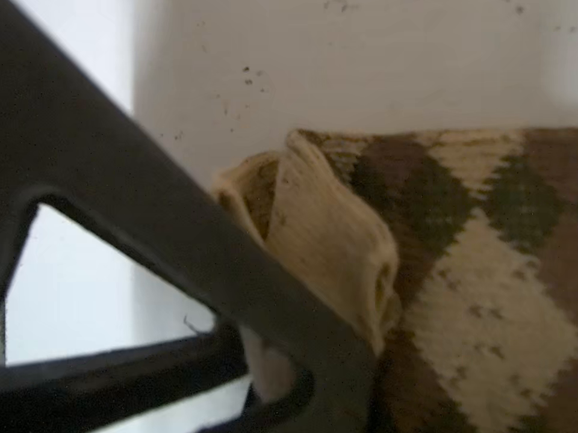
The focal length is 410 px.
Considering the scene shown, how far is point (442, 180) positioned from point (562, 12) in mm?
36

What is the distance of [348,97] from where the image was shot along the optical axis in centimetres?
9.3

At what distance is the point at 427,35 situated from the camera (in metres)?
0.083

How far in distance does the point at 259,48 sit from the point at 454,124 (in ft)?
0.170

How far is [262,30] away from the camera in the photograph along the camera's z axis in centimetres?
10.1

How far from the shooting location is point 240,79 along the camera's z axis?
0.106 metres

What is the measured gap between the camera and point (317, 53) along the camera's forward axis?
0.311 ft

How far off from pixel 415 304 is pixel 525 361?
1.9cm

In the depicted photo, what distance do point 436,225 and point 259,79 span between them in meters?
0.057

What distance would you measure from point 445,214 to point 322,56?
1.79 inches

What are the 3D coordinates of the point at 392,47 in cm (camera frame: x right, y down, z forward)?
(2.3, -3.5, 8.7)

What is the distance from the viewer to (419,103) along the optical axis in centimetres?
8.5

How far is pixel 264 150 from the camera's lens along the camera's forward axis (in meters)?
0.105

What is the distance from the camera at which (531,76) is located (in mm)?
75

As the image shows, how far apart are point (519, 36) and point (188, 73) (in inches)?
3.29

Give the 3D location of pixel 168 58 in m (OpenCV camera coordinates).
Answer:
(-0.036, -0.045, 0.118)

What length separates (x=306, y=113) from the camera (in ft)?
0.322

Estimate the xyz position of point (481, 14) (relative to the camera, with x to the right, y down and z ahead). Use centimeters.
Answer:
(3.8, -3.8, 7.8)
